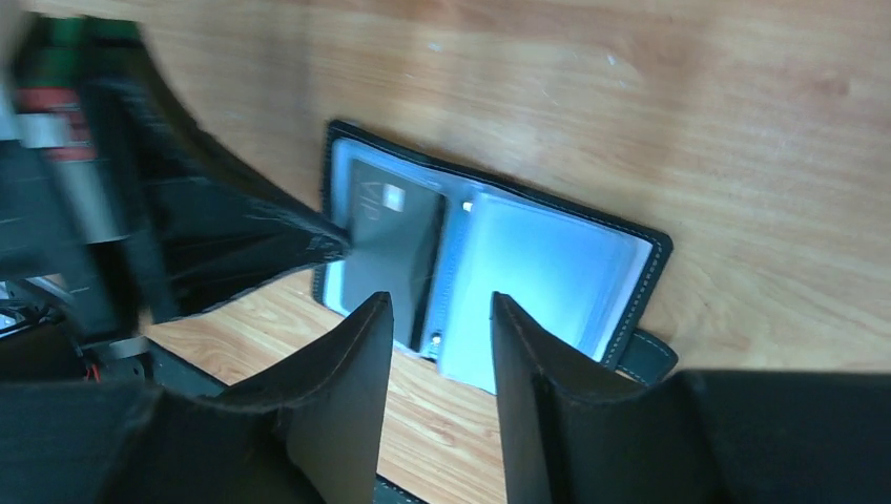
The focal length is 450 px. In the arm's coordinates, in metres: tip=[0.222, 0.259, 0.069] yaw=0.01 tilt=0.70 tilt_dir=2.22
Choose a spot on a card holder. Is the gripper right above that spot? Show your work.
Card holder: at (521, 244)
Spot straight below the gripper: (484, 255)
Gap right in the picture ≈ 0.016 m
Gap up in the picture ≈ 0.007 m
Picture right, in the arm's axes = (cos(yaw), sin(yaw)) = (cos(0.01), sin(0.01)) = (1.000, 0.010)
Picture up, in the arm's axes = (-sin(yaw), cos(yaw)) = (-0.010, 1.000)
Move = gap right × picture right + gap up × picture up = 0.016 × (1.000, 0.010) + 0.007 × (-0.010, 1.000) = (0.016, 0.007) m
Goal = tip + move = (0.222, 0.259) + (0.016, 0.007) = (0.238, 0.266) m
Distance to move = √(0.016² + 0.007²) = 0.017 m
Lined up (within 0.02 m)? 0.017 < 0.02, so yes
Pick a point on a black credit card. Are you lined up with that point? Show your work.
Black credit card: at (397, 209)
Spot straight below the gripper: (484, 255)
Gap right in the picture ≈ -0.041 m
Gap up in the picture ≈ 0.016 m
Picture right, in the arm's axes = (cos(yaw), sin(yaw)) = (cos(0.01), sin(0.01)) = (1.000, 0.010)
Picture up, in the arm's axes = (-sin(yaw), cos(yaw)) = (-0.010, 1.000)
Move = gap right × picture right + gap up × picture up = -0.041 × (1.000, 0.010) + 0.016 × (-0.010, 1.000) = (-0.041, 0.016) m
Goal = tip + move = (0.222, 0.259) + (-0.041, 0.016) = (0.181, 0.275) m
Distance to move = √((-0.041)² + 0.016²) = 0.044 m
Lined up (within 0.02 m)? 0.044 ≥ 0.02, so no
